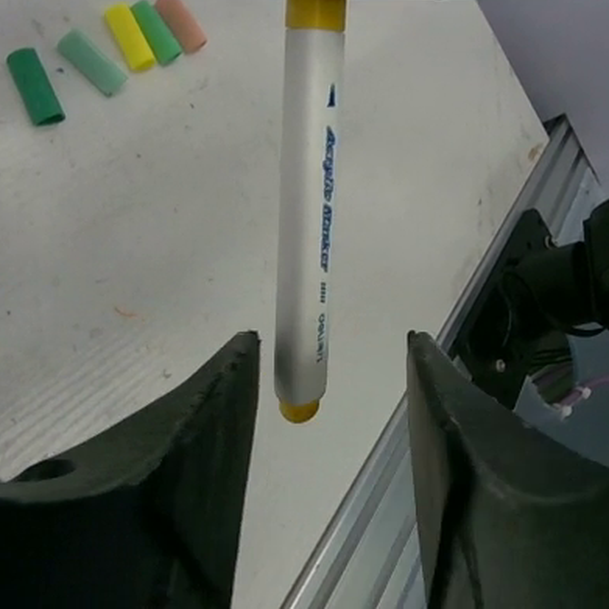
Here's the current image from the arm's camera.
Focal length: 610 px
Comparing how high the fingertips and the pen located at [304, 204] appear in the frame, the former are lower.
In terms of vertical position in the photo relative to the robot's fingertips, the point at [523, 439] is further down.
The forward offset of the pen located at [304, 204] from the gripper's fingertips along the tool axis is 0.012 m.
